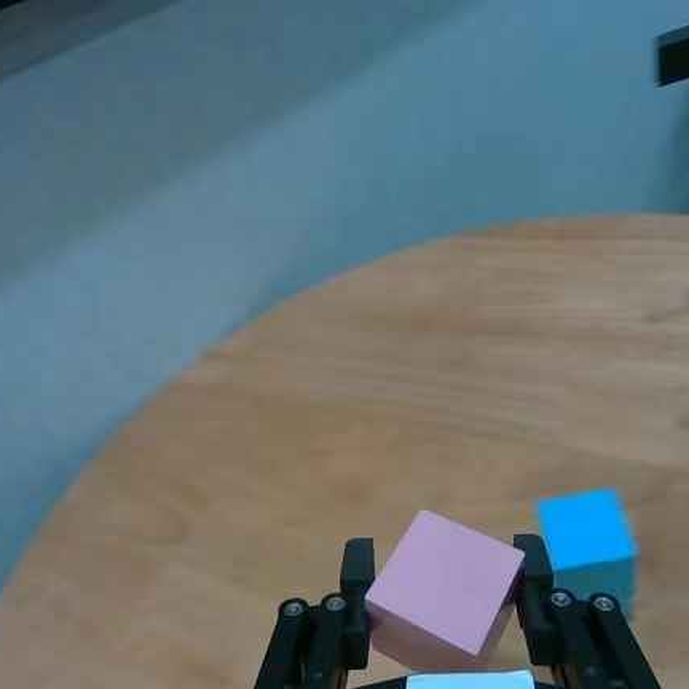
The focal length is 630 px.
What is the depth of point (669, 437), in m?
0.320
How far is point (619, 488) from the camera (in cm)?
30.6
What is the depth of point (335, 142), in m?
0.513
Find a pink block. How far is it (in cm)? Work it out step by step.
Pixel: (444, 589)
Opposite edges: (408, 667), (475, 532)
Size in the image = sqrt((475 - 408)**2 + (667 - 532)**2) = 151 px
True size ~ 3.9 cm
Depth = focal length * true size / size in the image = 630 * 3.9 / 151 = 16.3 cm
